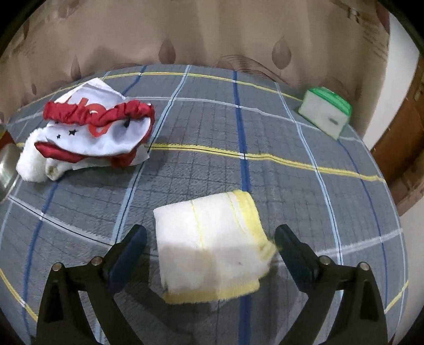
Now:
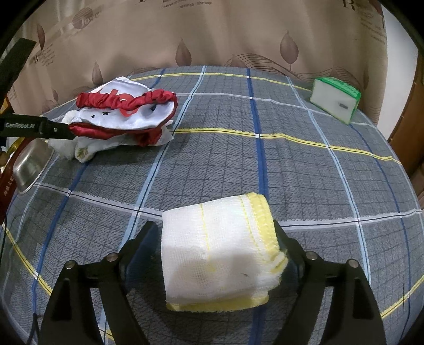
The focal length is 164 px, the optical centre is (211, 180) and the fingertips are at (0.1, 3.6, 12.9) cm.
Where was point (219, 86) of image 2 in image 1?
[202, 91]
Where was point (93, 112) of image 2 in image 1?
[59, 130]
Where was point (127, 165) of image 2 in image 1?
[99, 189]
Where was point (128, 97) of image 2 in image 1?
[99, 108]
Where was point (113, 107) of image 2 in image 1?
[81, 123]
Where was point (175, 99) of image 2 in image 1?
[151, 114]
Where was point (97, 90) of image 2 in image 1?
[65, 98]
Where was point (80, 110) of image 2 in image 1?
[47, 125]
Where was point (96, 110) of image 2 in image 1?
[62, 126]
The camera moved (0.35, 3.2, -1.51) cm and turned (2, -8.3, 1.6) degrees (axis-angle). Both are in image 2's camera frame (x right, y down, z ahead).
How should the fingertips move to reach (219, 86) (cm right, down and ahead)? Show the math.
In image 1: (202, 91)
Lens distortion: too large to triangulate
Depth by eye ≈ 28.0 cm
Right of the camera ≈ 1.5 cm
Down from the camera ≈ -18.1 cm
From the fingertips = (right, down, depth) - fingertips = (1.5, -18.1, 28.0) - (0.1, 3.6, 12.9) = (1.4, -21.7, 15.1) cm
Would the fingertips close on that exact spot? no
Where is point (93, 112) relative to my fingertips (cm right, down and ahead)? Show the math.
In image 1: (59, 130)
Lens distortion: too large to triangulate
Depth by eye ≈ 12.0 cm
Right of the camera ≈ -11.7 cm
Down from the camera ≈ -6.7 cm
From the fingertips = (right, down, depth) - fingertips = (-11.7, -6.7, 12.0) - (0.1, 3.6, 12.9) = (-11.8, -10.3, -0.9) cm
Would the fingertips close on that exact spot? no
